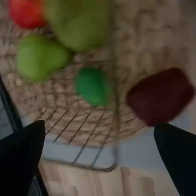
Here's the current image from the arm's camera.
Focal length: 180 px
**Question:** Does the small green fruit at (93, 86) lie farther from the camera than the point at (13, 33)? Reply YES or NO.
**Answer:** NO

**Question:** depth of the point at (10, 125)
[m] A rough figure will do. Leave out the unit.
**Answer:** 0.42

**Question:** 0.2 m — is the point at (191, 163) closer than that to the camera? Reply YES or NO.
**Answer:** YES

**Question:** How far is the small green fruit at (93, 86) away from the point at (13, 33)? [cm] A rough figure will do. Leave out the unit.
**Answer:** 21

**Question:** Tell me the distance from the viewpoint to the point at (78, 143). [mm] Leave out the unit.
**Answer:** 368

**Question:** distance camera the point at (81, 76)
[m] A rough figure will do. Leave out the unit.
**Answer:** 0.27

